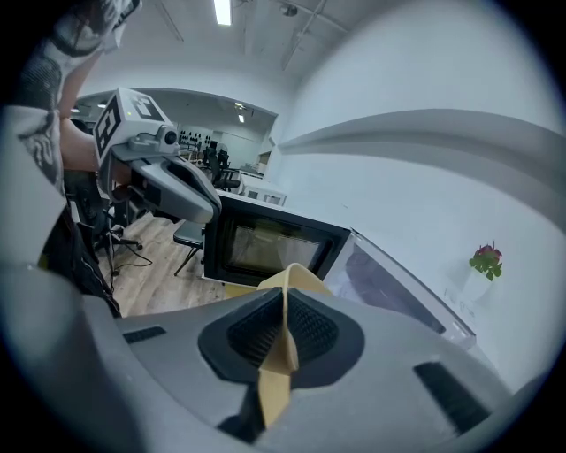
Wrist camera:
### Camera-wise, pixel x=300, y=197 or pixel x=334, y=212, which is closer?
pixel x=334, y=212

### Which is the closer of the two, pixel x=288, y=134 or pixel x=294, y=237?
Closer: pixel x=294, y=237

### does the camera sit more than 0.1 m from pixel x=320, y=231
yes

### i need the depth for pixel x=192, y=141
I'd estimate 3.527 m.

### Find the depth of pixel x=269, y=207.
It's about 0.273 m away.

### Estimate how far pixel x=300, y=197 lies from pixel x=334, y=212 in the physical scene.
Best guess: 0.662 m.

